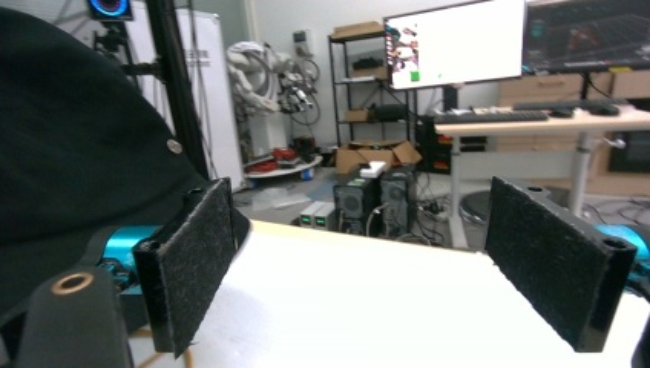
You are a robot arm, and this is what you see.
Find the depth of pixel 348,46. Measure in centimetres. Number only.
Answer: 327.0
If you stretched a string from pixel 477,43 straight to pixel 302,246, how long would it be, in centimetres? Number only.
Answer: 149.9
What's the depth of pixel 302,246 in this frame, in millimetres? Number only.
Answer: 521
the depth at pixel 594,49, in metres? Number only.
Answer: 1.456
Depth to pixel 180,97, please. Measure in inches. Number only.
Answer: 55.3
